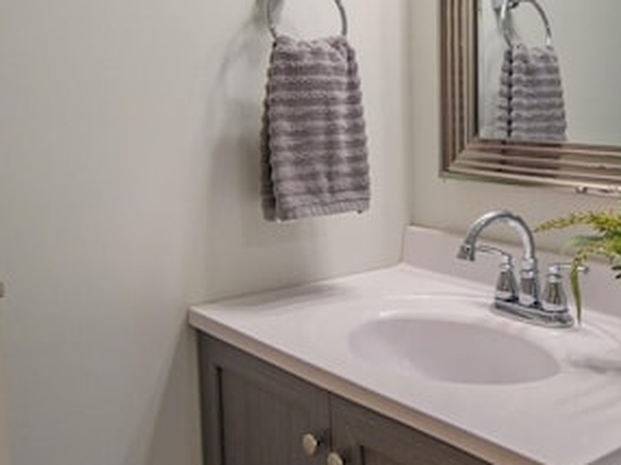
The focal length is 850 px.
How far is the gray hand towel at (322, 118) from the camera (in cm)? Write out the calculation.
Edges: (307, 38), (318, 219)
Actual size: about 30.9 cm
Size in pixels = sqrt((318 - 307)^2 + (219 - 38)^2) = 181 px
Depth = focal length * actual size / size in pixels = 850 * 30.9 / 181 = 145.1 cm
